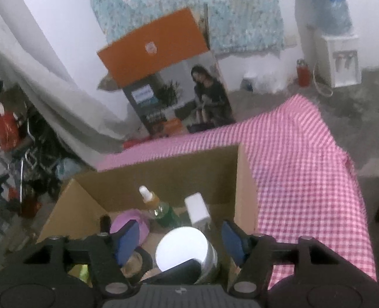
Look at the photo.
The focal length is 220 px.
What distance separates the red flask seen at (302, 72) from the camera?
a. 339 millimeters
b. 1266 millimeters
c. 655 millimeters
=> b
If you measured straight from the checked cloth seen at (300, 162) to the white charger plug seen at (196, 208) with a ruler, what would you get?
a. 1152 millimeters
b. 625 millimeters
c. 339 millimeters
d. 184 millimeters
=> d
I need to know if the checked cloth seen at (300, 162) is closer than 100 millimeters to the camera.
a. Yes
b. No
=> b
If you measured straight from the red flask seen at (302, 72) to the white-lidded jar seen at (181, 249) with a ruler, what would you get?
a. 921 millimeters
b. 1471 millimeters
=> b
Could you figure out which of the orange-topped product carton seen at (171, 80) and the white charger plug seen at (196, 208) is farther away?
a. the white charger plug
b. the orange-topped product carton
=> b
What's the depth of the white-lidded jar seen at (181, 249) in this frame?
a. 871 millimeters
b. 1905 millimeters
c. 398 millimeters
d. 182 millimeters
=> d
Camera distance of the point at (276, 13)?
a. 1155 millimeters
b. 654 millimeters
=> a
